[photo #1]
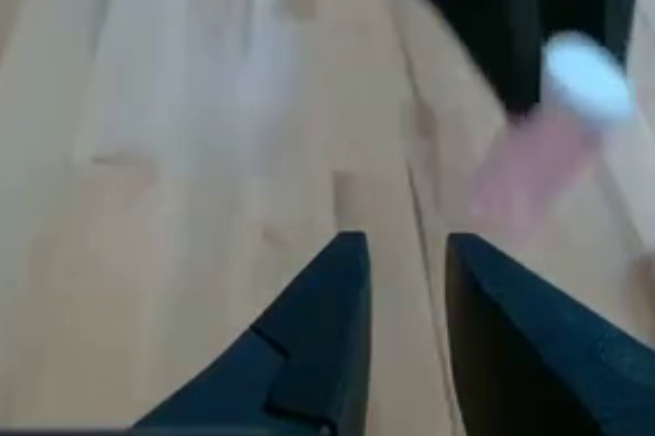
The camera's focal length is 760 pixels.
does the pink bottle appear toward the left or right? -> right
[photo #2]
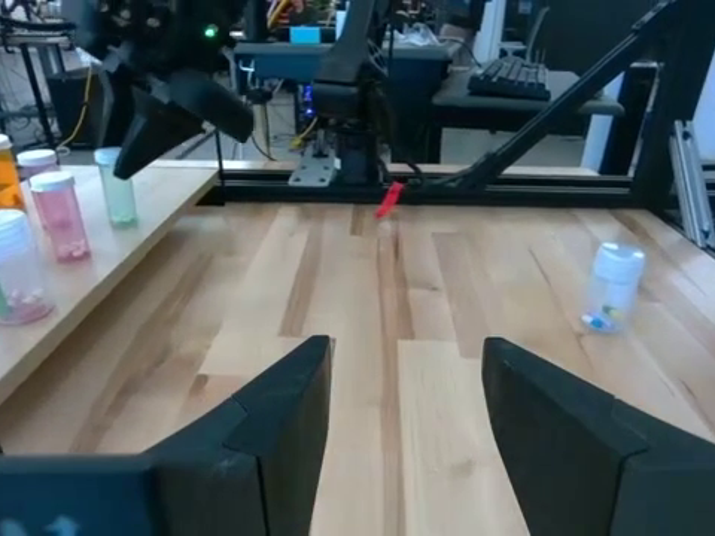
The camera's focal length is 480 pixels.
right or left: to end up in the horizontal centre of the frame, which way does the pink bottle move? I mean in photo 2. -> right
